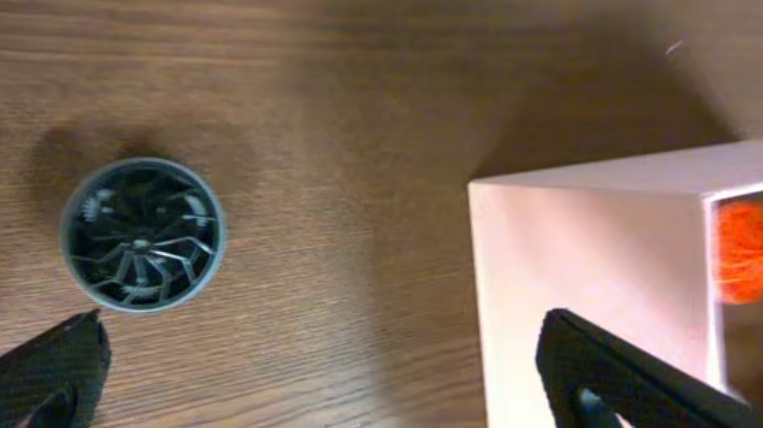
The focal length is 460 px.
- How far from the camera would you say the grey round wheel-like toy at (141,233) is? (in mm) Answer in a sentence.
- From the lens, the grey round wheel-like toy at (141,233) is about 160 millimetres away.
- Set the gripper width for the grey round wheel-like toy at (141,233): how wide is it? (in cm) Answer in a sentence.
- The grey round wheel-like toy at (141,233) is approximately 5.4 centimetres in width.
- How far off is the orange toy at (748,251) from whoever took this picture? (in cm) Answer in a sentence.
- The depth of the orange toy at (748,251) is 22.3 centimetres.
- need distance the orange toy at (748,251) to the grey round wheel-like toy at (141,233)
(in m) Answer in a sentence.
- The grey round wheel-like toy at (141,233) lies at a distance from the orange toy at (748,251) of about 0.278 metres.
